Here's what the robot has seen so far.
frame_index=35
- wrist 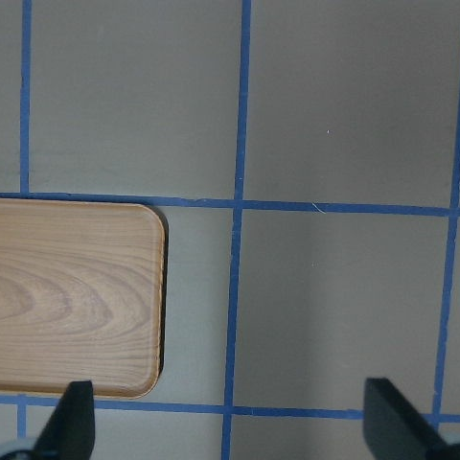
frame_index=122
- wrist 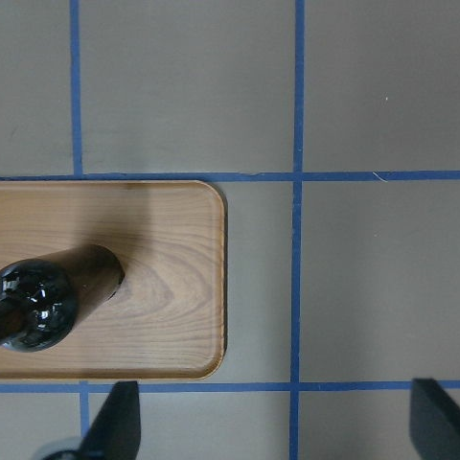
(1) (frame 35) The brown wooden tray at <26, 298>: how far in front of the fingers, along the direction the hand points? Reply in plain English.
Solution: Close to 34.8 cm.
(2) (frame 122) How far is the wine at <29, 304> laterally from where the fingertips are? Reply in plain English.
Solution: 16.4 cm left, more or less.
